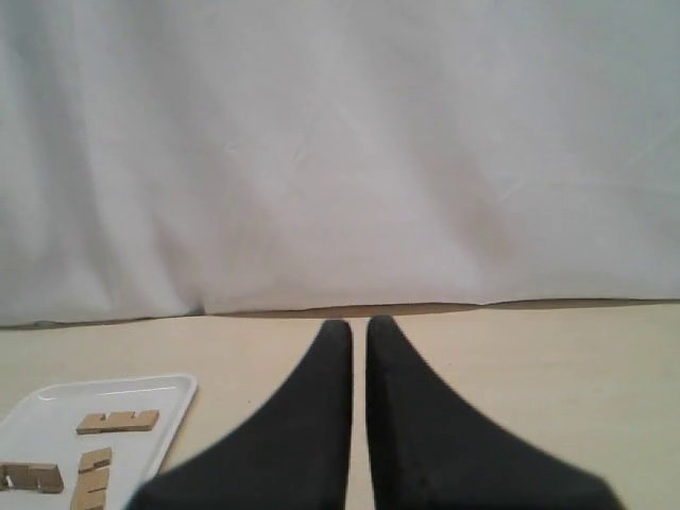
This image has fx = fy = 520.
i need the depth for the surface at (123, 58) 67.4 centimetres.
Compute the depth of the surface at (583, 405) in camera coordinates. 51.1 centimetres.
From the camera, how far is the surface at (245, 390)? 59.0 centimetres.
Need depth of the surface at (219, 286) from the camera. 78.0 centimetres.
